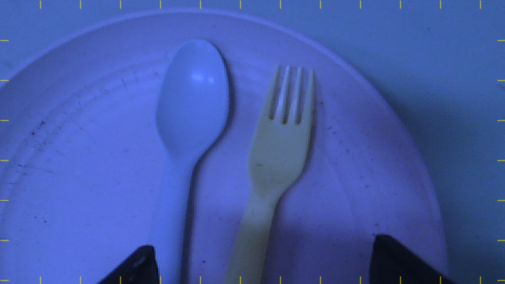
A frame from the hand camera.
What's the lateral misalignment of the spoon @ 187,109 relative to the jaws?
Left by 3.5 centimeters.
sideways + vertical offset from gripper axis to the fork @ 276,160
Right by 0.3 centimeters, then up by 0.6 centimeters.
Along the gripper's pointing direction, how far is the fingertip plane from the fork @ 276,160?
Approx. 7.1 centimeters.
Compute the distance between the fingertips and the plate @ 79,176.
Approx. 11.0 centimeters.
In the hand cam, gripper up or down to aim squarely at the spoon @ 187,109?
Up.
